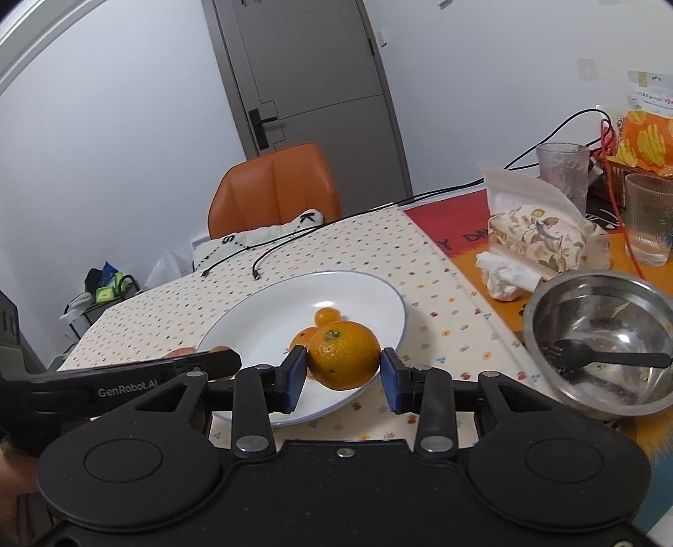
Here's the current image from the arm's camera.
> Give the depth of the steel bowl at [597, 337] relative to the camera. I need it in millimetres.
193 millimetres
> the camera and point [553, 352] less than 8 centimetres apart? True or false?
false
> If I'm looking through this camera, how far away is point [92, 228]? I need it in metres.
1.557 metres
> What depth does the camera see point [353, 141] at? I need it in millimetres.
1699 millimetres
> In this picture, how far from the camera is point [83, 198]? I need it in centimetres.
145.8 centimetres
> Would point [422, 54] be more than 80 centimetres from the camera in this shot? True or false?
true
